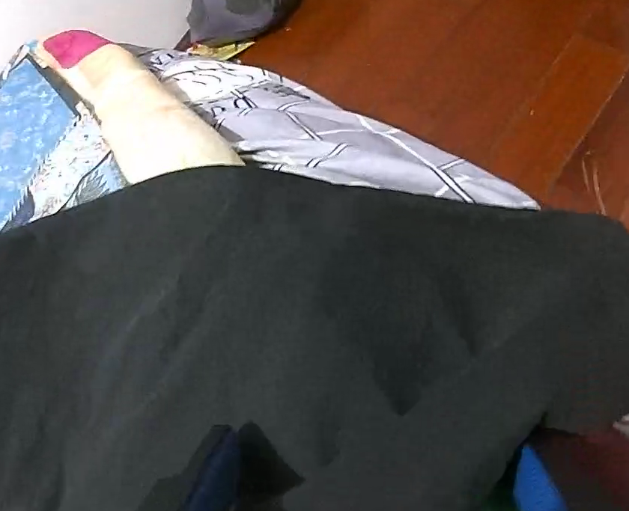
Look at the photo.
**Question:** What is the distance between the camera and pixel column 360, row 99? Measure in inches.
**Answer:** About 35.6 in.

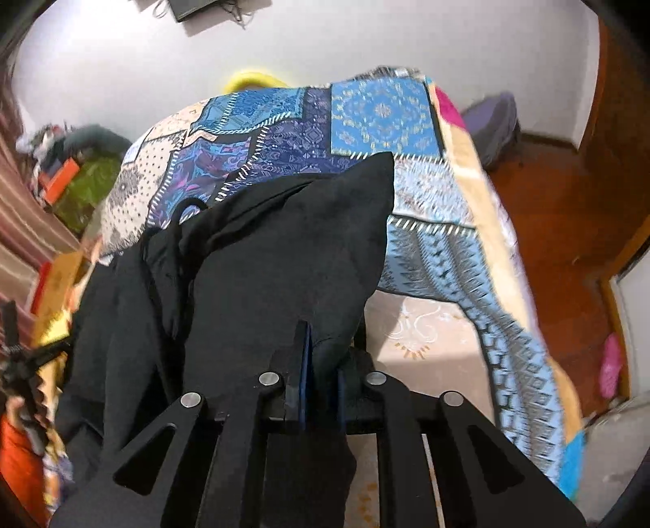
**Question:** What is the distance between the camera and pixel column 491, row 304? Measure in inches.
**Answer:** About 8.5 in.

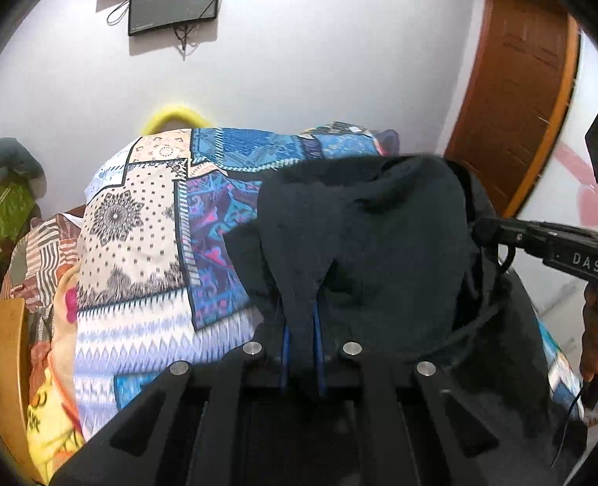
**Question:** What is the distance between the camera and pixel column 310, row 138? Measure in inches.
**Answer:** About 20.8 in.

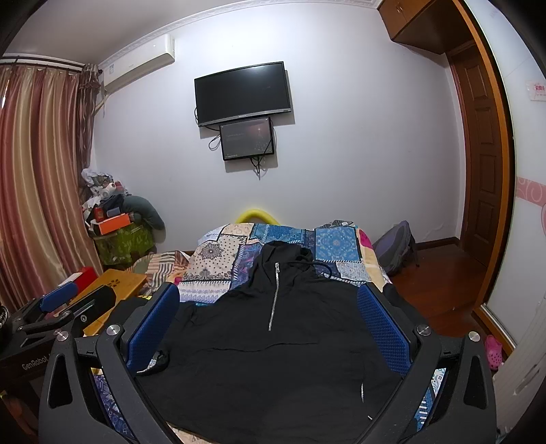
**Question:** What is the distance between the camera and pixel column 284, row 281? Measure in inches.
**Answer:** About 21.0 in.

